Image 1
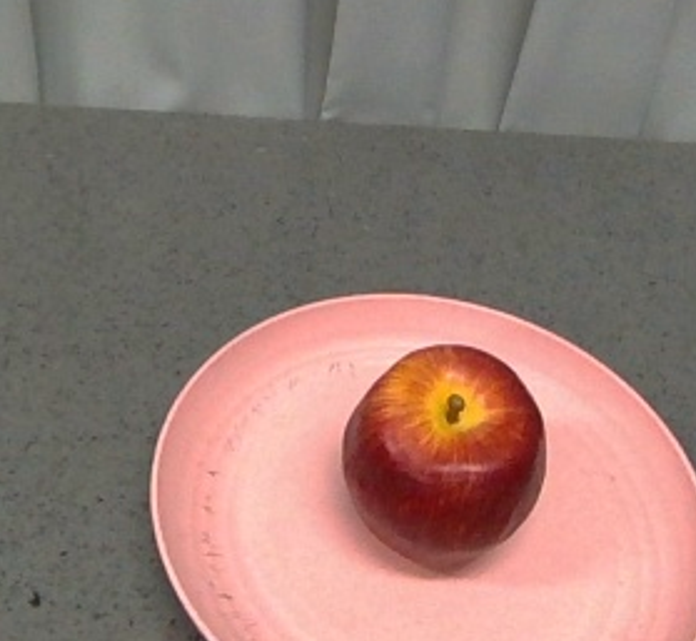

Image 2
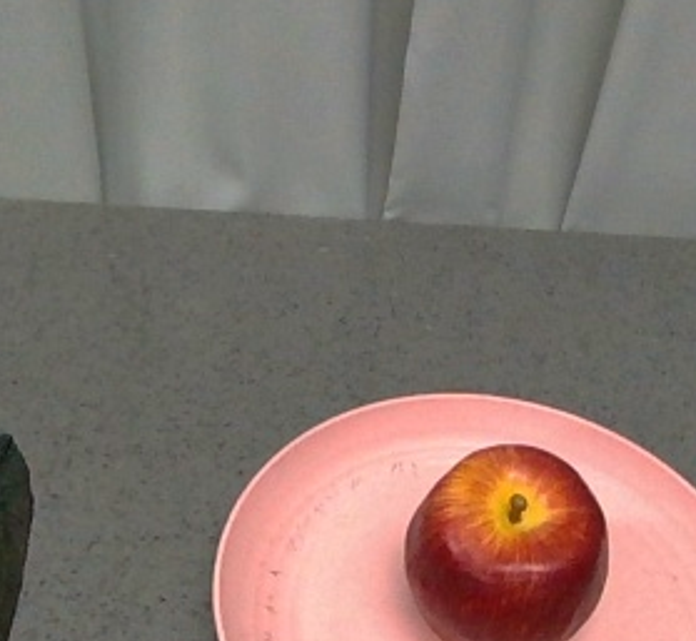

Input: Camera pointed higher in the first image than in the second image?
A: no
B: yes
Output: A
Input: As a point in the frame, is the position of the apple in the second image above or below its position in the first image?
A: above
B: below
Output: B
